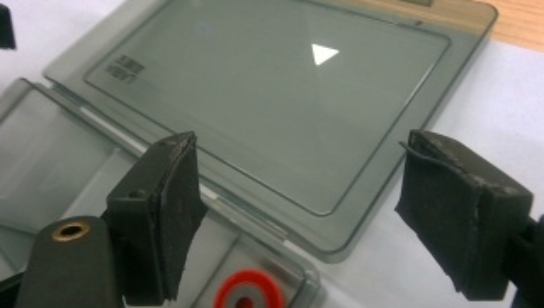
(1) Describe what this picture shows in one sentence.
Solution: A robot gripper's two dark jaws are held over an open, see-through grey plastic case with a red ring-shaped item in it, on a white surface.
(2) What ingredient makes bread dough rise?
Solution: Usually yeast
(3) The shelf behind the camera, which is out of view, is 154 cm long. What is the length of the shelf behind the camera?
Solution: The shelf is 154 cm long.
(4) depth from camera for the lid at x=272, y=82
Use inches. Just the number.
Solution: 7.8
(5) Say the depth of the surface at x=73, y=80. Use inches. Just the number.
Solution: 10.1
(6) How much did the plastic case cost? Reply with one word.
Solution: Unknown
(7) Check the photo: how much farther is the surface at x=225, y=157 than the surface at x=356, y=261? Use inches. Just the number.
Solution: 1.5
